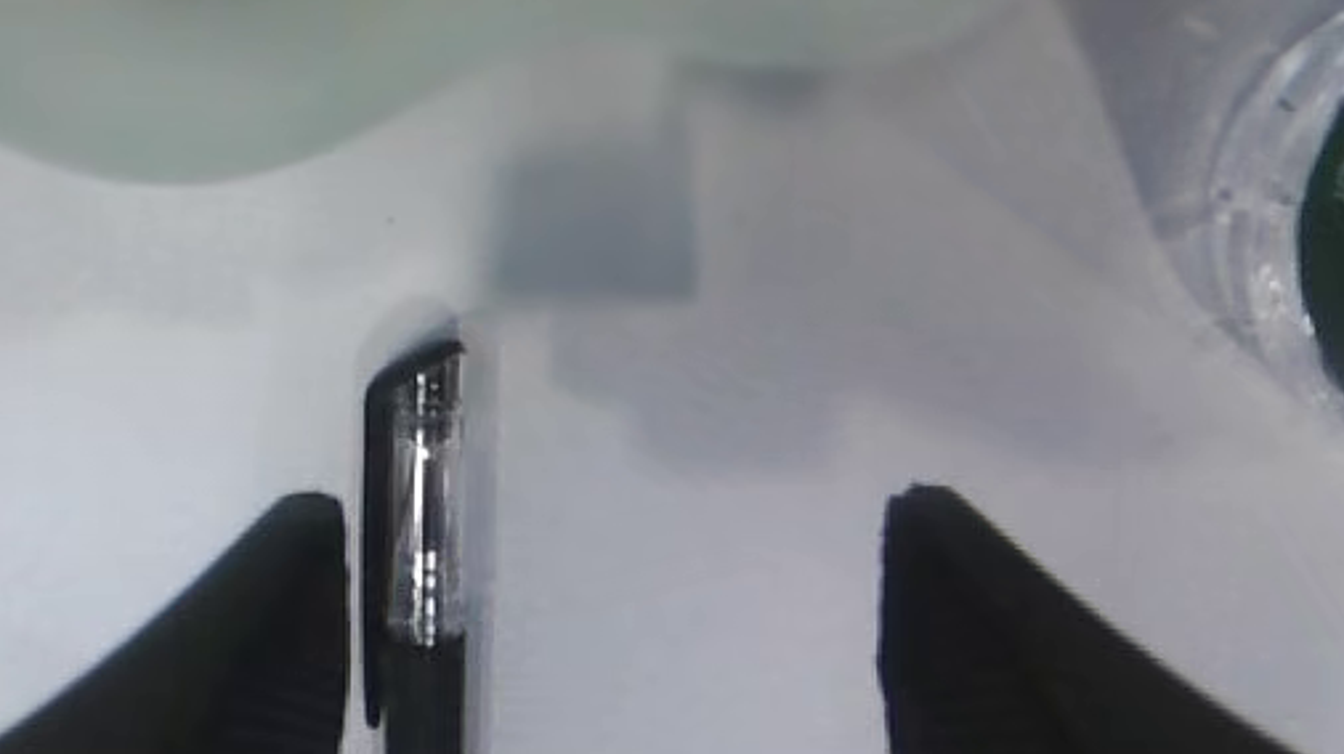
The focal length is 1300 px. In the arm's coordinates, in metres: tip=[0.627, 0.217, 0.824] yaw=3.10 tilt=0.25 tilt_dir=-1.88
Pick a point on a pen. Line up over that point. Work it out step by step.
Pen: pixel (415, 407)
Going straight down, the gripper lands at: (583, 429)
Offset right in the picture: about -0.021 m
Offset up in the picture: about 0.004 m
Picture right, in the arm's axes = (cos(yaw), sin(yaw)) = (cos(3.10), sin(3.10)) = (-0.999, 0.042)
Picture up, in the arm's axes = (-sin(yaw), cos(yaw)) = (-0.042, -0.999)
Move = offset right * picture right + offset up * picture up = -0.021 * (-0.999, 0.042) + 0.004 * (-0.042, -0.999) = (0.021, -0.005) m
Target = tip + move = (0.627, 0.217) + (0.021, -0.005) = (0.648, 0.212) m
Length of the move = sqrt(0.021^2 + (-0.005)^2) = 0.022 m
Lined up before moving (within 0.02 m)? 0.022 >= 0.02, so no
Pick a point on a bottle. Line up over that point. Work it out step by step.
Bottle: pixel (1313, 256)
Going straight down, the gripper lands at: (583, 429)
Offset right in the picture: about 0.079 m
Offset up in the picture: about 0.027 m
Picture right, in the arm's axes = (cos(yaw), sin(yaw)) = (cos(3.10), sin(3.10)) = (-0.999, 0.042)
Picture up, in the arm's axes = (-sin(yaw), cos(yaw)) = (-0.042, -0.999)
Move = offset right * picture right + offset up * picture up = 0.079 * (-0.999, 0.042) + 0.027 * (-0.042, -0.999) = (-0.080, -0.024) m
Target = tip + move = (0.627, 0.217) + (-0.080, -0.024) = (0.547, 0.193) m
Length of the move = sqrt((-0.080)^2 + (-0.024)^2) = 0.084 m
Lined up before moving (within 0.02 m)? 0.084 >= 0.02, so no
